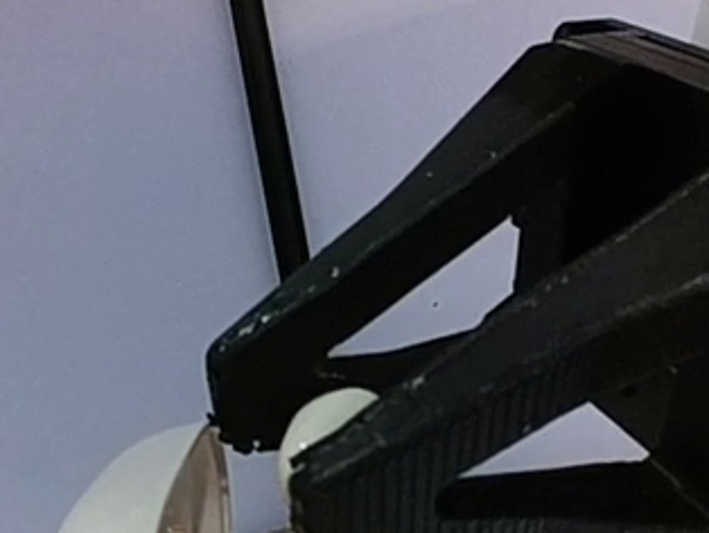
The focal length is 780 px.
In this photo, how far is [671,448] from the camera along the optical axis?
0.109m

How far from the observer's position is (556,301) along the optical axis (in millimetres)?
84

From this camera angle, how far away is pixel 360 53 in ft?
2.813

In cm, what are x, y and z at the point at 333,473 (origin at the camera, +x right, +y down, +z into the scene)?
(-0.2, 2.1, 7.9)

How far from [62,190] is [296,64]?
1.145ft

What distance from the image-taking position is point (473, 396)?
0.080 metres

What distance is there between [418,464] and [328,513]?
0.44 inches

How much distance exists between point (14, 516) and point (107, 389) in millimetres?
151

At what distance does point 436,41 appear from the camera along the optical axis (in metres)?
0.808

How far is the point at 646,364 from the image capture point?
0.270 ft

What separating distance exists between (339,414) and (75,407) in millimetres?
621

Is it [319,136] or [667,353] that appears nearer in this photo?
[667,353]

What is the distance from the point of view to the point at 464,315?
834mm

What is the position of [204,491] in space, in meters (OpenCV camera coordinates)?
(-0.017, 0.025, 0.085)

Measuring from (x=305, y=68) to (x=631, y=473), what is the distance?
0.838m

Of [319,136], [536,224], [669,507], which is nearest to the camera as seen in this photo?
[669,507]

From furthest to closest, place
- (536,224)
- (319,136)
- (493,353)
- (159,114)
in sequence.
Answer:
(319,136)
(159,114)
(536,224)
(493,353)

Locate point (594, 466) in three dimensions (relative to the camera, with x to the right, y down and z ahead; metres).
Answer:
(0.035, 0.028, 0.106)

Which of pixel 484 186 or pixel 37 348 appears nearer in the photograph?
pixel 484 186

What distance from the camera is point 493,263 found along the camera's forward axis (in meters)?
0.808

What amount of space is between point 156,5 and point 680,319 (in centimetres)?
80.8

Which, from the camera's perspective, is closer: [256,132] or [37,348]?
[37,348]

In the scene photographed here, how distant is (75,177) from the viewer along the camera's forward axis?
68.3 cm
